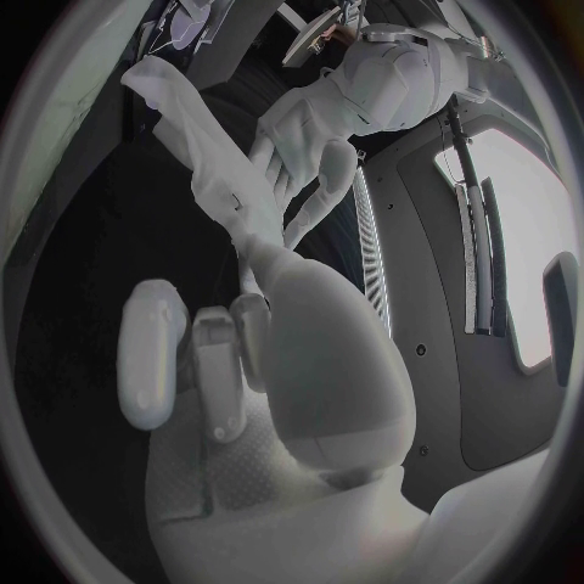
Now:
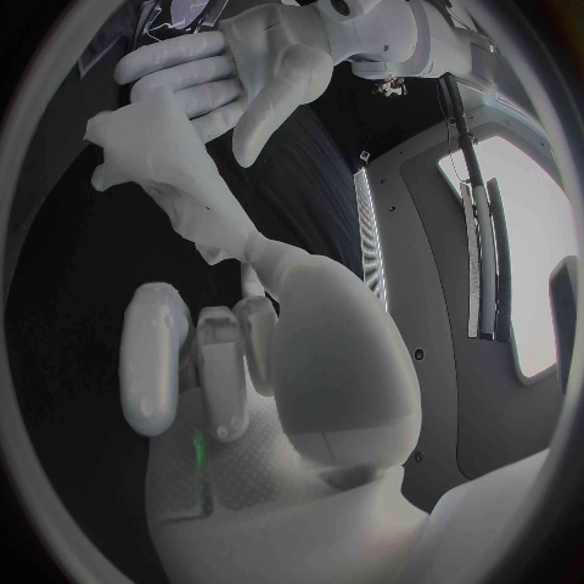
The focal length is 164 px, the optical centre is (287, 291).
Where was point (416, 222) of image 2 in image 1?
[414, 219]
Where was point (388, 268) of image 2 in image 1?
[388, 265]
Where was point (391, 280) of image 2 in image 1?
[391, 277]
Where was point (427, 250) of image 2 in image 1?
[426, 246]
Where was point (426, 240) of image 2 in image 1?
[424, 236]
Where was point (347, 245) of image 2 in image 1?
[346, 245]
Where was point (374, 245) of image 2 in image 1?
[373, 242]
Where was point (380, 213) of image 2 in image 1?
[378, 211]
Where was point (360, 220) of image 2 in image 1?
[359, 220]
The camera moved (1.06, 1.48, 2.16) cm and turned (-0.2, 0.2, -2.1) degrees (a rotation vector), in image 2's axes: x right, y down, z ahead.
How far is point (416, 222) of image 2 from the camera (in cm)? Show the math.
Match in image 1: (414, 219)
Lens distortion: too large to triangulate
Estimated depth ≈ 132.6 cm
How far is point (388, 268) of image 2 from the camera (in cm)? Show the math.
Match in image 1: (388, 265)
Lens distortion: too large to triangulate
Estimated depth ≈ 149.9 cm
